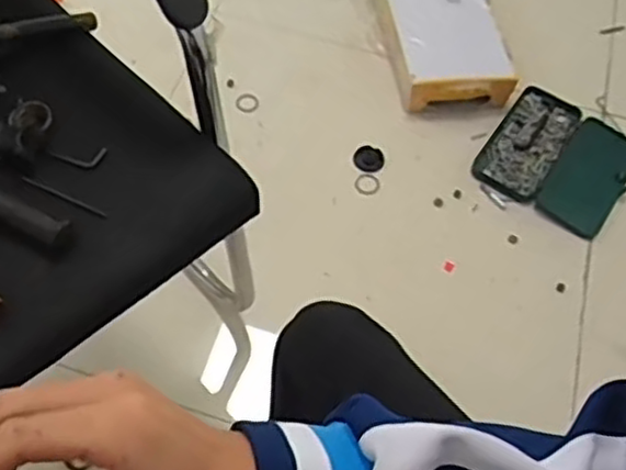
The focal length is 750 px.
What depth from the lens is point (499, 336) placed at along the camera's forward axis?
126.4cm

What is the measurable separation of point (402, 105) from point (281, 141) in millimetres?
245

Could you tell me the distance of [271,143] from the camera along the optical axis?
1.378 m

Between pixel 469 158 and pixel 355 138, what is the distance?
20.9cm

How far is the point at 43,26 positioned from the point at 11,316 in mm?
349

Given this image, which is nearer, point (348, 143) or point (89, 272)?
point (89, 272)

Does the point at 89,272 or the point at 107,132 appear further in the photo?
the point at 107,132

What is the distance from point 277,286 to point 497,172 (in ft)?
1.469

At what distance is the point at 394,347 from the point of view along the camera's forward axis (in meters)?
0.688

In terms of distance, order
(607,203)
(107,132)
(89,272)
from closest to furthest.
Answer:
(89,272) < (107,132) < (607,203)

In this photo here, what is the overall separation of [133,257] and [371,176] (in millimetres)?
689

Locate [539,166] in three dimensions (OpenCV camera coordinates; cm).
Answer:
(40.9, -12.4, 138.9)

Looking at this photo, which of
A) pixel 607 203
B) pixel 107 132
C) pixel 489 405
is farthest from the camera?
pixel 607 203

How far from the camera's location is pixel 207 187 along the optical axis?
2.545 feet

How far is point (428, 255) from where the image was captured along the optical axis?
127.3 cm

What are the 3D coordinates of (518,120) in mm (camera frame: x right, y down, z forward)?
(382, -215, 1435)

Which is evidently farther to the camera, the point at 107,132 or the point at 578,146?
the point at 578,146

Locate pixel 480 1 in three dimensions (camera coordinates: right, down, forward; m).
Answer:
(0.330, -0.459, 1.502)

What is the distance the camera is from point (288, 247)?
126.4cm

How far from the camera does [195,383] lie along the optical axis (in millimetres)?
1543

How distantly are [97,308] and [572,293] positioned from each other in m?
0.854

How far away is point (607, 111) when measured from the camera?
147.3 cm

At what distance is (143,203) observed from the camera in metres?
0.753
